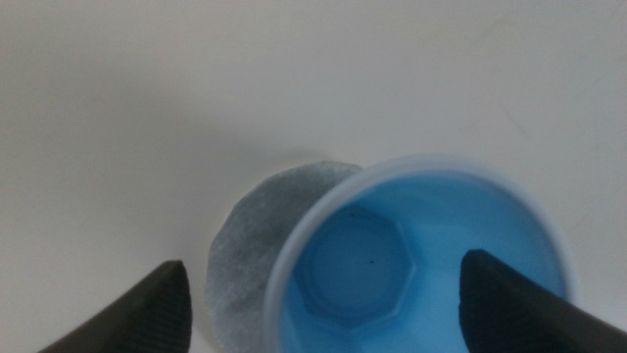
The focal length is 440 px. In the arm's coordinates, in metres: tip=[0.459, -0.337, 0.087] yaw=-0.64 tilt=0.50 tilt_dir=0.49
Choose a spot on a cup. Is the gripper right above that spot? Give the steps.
Cup: pixel (362, 289)
Going straight down, the gripper lands at: (291, 268)
Error right in the picture ≈ 0.031 m
Error up in the picture ≈ -0.011 m
Picture right, in the arm's axes = (cos(yaw), sin(yaw)) = (cos(-0.64), sin(-0.64)) = (0.802, -0.597)
Picture up, in the arm's axes = (-sin(yaw), cos(yaw)) = (0.597, 0.802)
Move = error right * picture right + error up * picture up = 0.031 * (0.802, -0.597) + (-0.011) * (0.597, 0.802) = (0.018, -0.027) m
Target = tip + move = (0.459, -0.337) + (0.018, -0.027) = (0.477, -0.364) m
Length of the move = sqrt(0.018^2 + (-0.027)^2) = 0.032 m
Lined up (within 0.02 m)? 0.032 >= 0.02, so no
